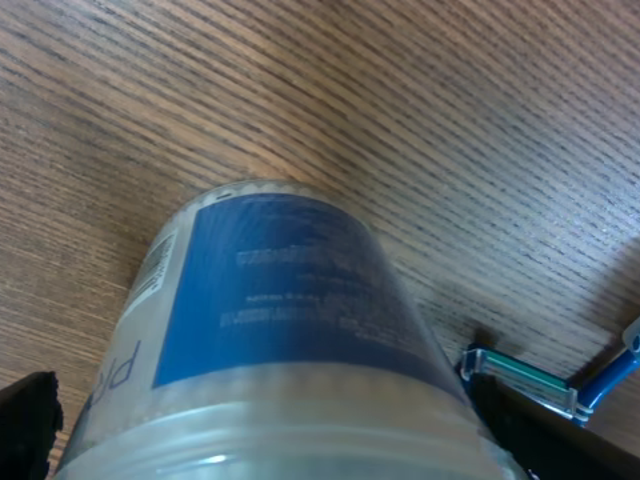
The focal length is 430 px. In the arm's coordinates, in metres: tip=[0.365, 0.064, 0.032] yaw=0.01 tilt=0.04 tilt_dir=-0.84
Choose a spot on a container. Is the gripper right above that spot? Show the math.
Container: at (276, 378)
Going straight down, the gripper lands at: (257, 281)
Gap right in the picture ≈ 0.002 m
Gap up in the picture ≈ 0.029 m (as if seen from straight overhead; perspective puts the point's pixel below the landing spot)
Picture right, in the arm's axes = (cos(yaw), sin(yaw)) = (cos(0.01), sin(0.01)) = (1.000, 0.010)
Picture up, in the arm's axes = (-sin(yaw), cos(yaw)) = (-0.010, 1.000)
Move = gap right * picture right + gap up * picture up = 0.002 * (1.000, 0.010) + 0.029 * (-0.010, 1.000) = (0.002, 0.029) m
Target = tip + move = (0.365, 0.064) + (0.002, 0.029) = (0.367, 0.093) m
Length of the move = sqrt(0.002^2 + 0.029^2) = 0.029 m
Lined up (within 0.02 m)? 0.029 >= 0.02, so no
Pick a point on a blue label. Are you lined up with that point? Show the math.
Blue label: at (291, 294)
Going straight down, the gripper lands at: (257, 281)
Gap right in the picture ≈ 0.005 m
Gap up in the picture ≈ 0.030 m (as if seen from straight overhead; perspective puts the point's pixel below the landing spot)
Picture right, in the arm's axes = (cos(yaw), sin(yaw)) = (cos(0.01), sin(0.01)) = (1.000, 0.010)
Picture up, in the arm's axes = (-sin(yaw), cos(yaw)) = (-0.010, 1.000)
Move = gap right * picture right + gap up * picture up = 0.005 * (1.000, 0.010) + 0.030 * (-0.010, 1.000) = (0.005, 0.030) m
Target = tip + move = (0.365, 0.064) + (0.005, 0.030) = (0.370, 0.094) m
Length of the move = sqrt(0.005^2 + 0.030^2) = 0.030 m
Lined up (within 0.02 m)? 0.030 >= 0.02, so no
